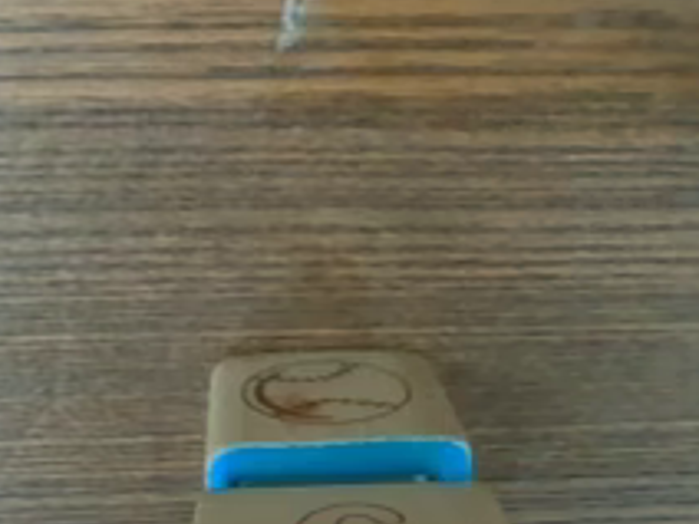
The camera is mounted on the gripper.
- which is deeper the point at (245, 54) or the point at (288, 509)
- the point at (245, 54)
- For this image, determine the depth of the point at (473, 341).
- ~14.6 cm
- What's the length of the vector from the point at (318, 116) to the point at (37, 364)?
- ~4.9 cm
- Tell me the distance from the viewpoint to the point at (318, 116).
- ~13.7 cm
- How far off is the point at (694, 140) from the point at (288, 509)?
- ~7.7 cm
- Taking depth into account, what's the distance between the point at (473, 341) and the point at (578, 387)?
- ~1.7 cm
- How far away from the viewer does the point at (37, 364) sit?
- ~14.2 cm
